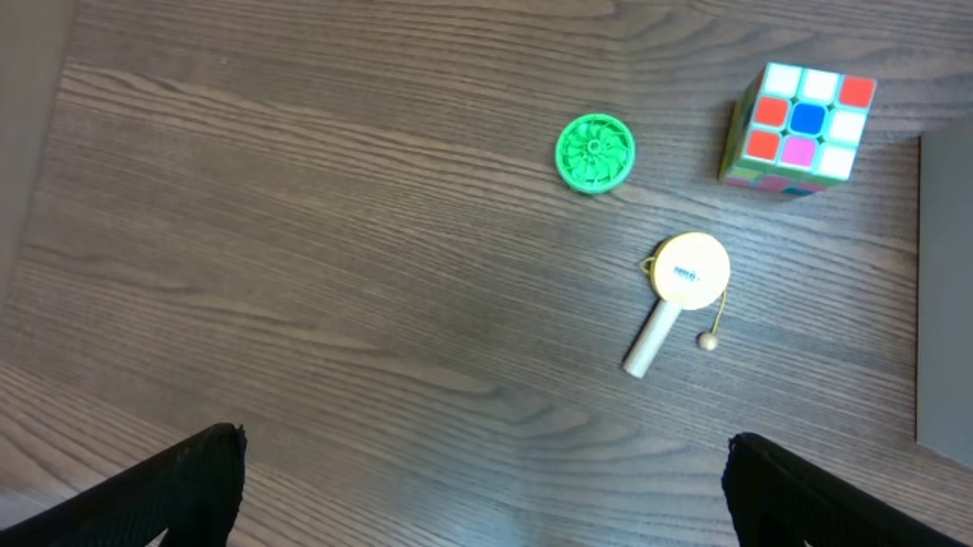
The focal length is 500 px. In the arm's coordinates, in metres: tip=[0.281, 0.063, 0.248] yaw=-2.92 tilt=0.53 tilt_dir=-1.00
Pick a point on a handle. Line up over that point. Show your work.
Handle: pixel (654, 338)
Spot straight below the gripper: (557, 338)
Gap right in the picture ≈ 0.062 m
Gap up in the picture ≈ 0.003 m
Picture right, in the arm's axes = (cos(yaw), sin(yaw)) = (cos(-2.92), sin(-2.92)) = (-0.976, -0.220)
Picture up, in the arm's axes = (-sin(yaw), cos(yaw)) = (0.220, -0.976)
Move = gap right × picture right + gap up × picture up = 0.062 × (-0.976, -0.220) + 0.003 × (0.220, -0.976) = (-0.060, -0.017) m
New position = tip + move = (0.281, 0.063) + (-0.060, -0.017) = (0.221, 0.046) m
Distance to move = √((-0.060)² + (-0.017)²) = 0.062 m
Lined up to begin with (within 0.02 m)? 0.062 ≥ 0.02, so no
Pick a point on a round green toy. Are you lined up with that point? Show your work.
Round green toy: pixel (595, 155)
Spot straight below the gripper: (557, 338)
Gap right in the picture ≈ 0.024 m
Gap up in the picture ≈ 0.122 m
Picture right, in the arm's axes = (cos(yaw), sin(yaw)) = (cos(-2.92), sin(-2.92)) = (-0.976, -0.220)
Picture up, in the arm's axes = (-sin(yaw), cos(yaw)) = (0.220, -0.976)
Move = gap right × picture right + gap up × picture up = 0.024 × (-0.976, -0.220) + 0.122 × (0.220, -0.976) = (0.003, -0.124) m
New position = tip + move = (0.281, 0.063) + (0.003, -0.124) = (0.284, -0.061) m
Distance to move = √(0.003² + (-0.124)²) = 0.124 m
Lined up (within 0.02 m)? 0.124 ≥ 0.02, so no
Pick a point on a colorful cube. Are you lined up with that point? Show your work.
Colorful cube: pixel (800, 128)
Spot straight below the gripper: (557, 338)
Gap right in the picture ≈ 0.134 m
Gap up in the picture ≈ 0.122 m
Picture right, in the arm's axes = (cos(yaw), sin(yaw)) = (cos(-2.92), sin(-2.92)) = (-0.976, -0.220)
Picture up, in the arm's axes = (-sin(yaw), cos(yaw)) = (0.220, -0.976)
Move = gap right × picture right + gap up × picture up = 0.134 × (-0.976, -0.220) + 0.122 × (0.220, -0.976) = (-0.104, -0.149) m
New position = tip + move = (0.281, 0.063) + (-0.104, -0.149) = (0.177, -0.086) m
Distance to move = √((-0.104)² + (-0.149)²) = 0.182 m
Lined up (within 0.02 m)? 0.182 ≥ 0.02, so no
